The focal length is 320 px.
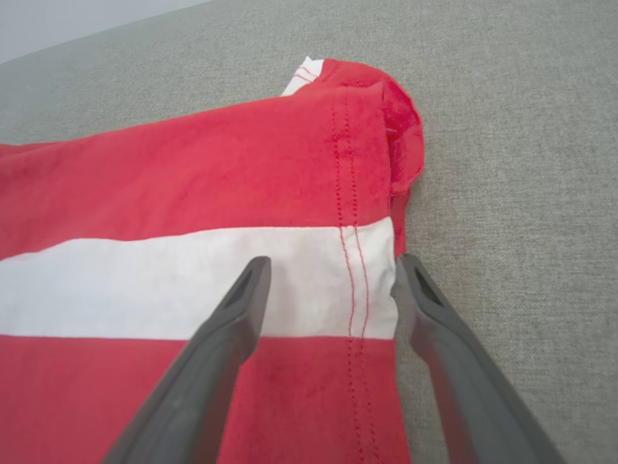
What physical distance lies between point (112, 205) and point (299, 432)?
124 mm

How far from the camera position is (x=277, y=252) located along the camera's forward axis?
0.12 meters

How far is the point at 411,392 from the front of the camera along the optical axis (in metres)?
0.11

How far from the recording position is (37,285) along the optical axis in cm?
14.5

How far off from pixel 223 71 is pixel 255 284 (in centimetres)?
20.4

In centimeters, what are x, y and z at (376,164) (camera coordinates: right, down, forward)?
(2.5, -2.5, 11.7)

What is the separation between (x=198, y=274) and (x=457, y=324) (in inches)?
3.58

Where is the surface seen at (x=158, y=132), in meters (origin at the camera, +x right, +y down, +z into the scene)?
(-0.068, -0.045, 0.156)

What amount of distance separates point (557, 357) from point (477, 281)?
0.04 metres

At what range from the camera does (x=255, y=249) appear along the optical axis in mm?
119

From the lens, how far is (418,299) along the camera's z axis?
0.277 ft

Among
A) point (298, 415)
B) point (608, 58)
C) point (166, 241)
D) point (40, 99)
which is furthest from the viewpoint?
point (40, 99)

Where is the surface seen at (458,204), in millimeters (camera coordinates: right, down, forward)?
(67, -12, 136)

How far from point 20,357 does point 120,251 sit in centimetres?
6.2

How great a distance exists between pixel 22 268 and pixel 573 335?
0.23 m

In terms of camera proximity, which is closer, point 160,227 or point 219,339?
point 219,339

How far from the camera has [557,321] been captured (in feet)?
0.34

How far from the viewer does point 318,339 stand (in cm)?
10.6

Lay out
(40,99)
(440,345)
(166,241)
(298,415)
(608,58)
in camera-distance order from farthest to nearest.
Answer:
1. (40,99)
2. (608,58)
3. (166,241)
4. (298,415)
5. (440,345)

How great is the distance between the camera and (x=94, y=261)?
13.8 centimetres

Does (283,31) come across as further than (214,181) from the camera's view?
Yes

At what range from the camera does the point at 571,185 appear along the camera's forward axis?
125mm
